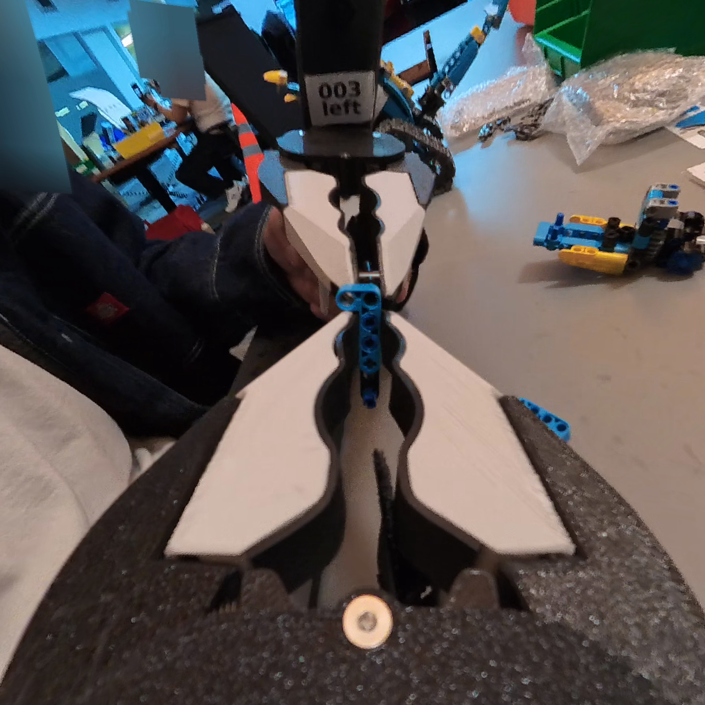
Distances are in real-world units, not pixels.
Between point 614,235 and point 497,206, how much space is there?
0.153m

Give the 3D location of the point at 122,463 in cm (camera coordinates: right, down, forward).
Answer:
(-18.4, 9.1, 34.1)

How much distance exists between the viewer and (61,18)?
510.3 cm

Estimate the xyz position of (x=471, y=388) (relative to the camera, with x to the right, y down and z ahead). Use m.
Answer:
(0.028, 0.009, 0.096)

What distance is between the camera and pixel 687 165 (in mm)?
304

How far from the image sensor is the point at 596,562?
2.34 inches

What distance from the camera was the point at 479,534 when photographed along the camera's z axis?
0.064 metres

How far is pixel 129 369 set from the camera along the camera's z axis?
0.362 meters

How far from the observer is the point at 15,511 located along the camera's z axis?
25.3 cm

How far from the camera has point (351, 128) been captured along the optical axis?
25.9 cm

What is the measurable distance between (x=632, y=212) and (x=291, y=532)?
339mm

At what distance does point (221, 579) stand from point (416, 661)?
0.097 ft

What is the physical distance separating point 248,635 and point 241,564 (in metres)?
0.013

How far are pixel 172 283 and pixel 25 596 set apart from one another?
0.826 feet

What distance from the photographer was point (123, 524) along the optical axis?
0.227ft

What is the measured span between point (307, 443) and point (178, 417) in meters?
0.343

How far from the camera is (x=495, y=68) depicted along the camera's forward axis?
2.360 ft

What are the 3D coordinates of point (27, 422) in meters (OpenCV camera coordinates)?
(-0.218, 0.049, 0.290)
